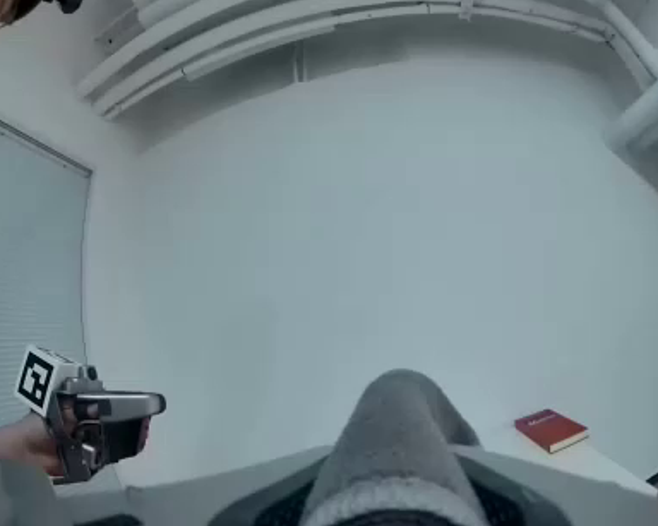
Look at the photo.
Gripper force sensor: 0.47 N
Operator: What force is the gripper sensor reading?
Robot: 0.47 N
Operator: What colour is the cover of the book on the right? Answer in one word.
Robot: Red
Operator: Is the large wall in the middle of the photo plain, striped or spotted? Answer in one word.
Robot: Plain
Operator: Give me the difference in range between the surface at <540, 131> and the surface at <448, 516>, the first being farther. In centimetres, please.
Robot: 93.5 centimetres
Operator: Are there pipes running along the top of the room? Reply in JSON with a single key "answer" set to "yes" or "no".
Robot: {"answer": "yes"}
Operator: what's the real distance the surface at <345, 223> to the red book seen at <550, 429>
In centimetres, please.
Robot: 111.1 centimetres
